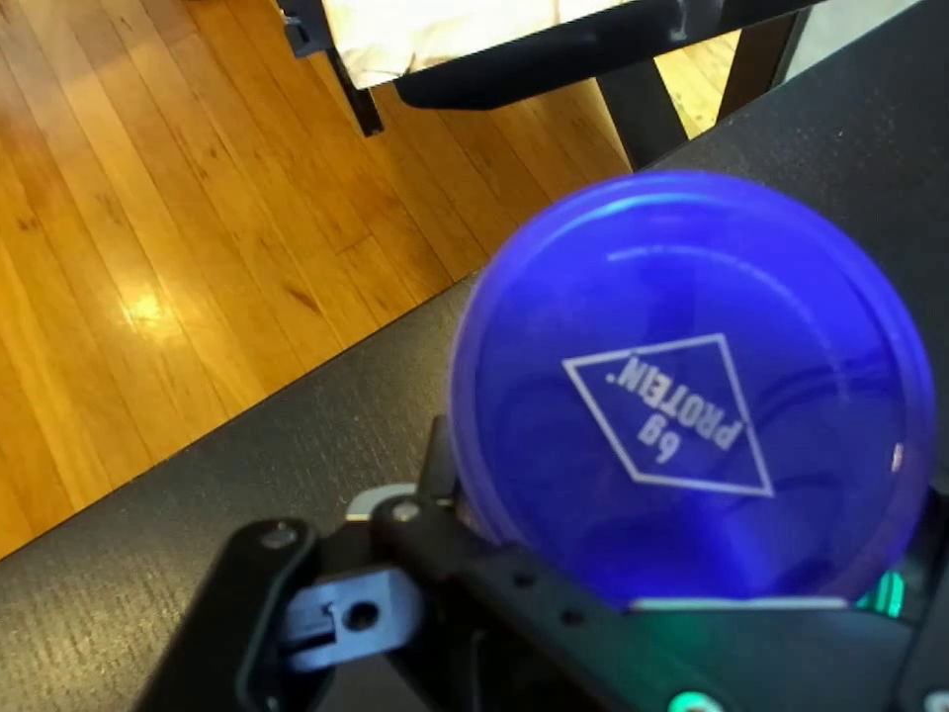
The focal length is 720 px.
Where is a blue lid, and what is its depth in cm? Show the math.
Pixel: (695, 392)
Opposite edges: (450, 391), (931, 383)
Span in pixels = √((931 − 450)² + (391 − 383)²) = 481 px
Physical span ≈ 9.0 cm
Depth = focal length × physical span / span in pixels = 720 × 9.0 / 481 = 13.5 cm
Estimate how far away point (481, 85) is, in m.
0.38
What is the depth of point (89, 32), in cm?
120.0
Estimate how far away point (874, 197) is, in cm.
27.1
